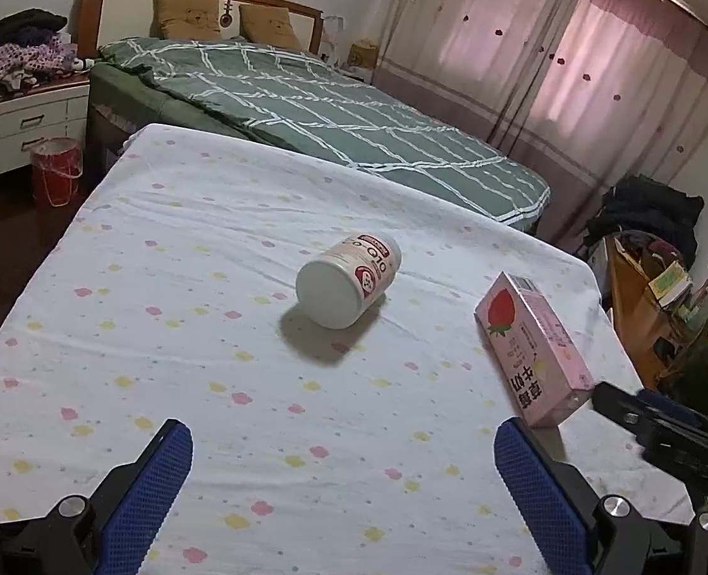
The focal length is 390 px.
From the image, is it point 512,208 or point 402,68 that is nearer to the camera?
point 512,208

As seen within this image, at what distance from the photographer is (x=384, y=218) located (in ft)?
1.32

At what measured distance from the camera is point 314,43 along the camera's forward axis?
2.71 m

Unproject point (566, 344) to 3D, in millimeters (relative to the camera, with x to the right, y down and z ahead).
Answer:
(160, 40, 259)

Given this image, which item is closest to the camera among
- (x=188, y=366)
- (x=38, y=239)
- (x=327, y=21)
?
(x=188, y=366)

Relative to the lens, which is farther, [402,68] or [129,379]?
[402,68]

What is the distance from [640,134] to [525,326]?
305.7 centimetres

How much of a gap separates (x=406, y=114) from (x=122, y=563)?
232.3 centimetres

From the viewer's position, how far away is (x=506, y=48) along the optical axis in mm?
2541

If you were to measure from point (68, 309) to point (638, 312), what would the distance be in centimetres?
155.1

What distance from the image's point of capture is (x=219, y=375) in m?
0.20

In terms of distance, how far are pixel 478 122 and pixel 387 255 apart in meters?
3.10

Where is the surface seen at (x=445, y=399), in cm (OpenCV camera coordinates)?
(6.1, 7.3, 24.6)

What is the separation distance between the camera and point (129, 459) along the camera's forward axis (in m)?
0.14

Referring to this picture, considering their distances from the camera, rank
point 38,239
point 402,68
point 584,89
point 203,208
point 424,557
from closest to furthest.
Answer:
point 424,557 → point 203,208 → point 38,239 → point 584,89 → point 402,68

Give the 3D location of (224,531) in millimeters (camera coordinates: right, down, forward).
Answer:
(-55, 104, 136)

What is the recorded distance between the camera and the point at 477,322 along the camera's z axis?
0.33 metres

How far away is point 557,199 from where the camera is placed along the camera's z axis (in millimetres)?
2680

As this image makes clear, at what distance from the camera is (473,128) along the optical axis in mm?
2915

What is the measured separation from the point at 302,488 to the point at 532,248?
43.2 cm

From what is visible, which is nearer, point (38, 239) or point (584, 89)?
point (38, 239)

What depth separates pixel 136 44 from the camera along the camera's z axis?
1.45m

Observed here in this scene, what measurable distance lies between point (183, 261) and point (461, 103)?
3.22 metres
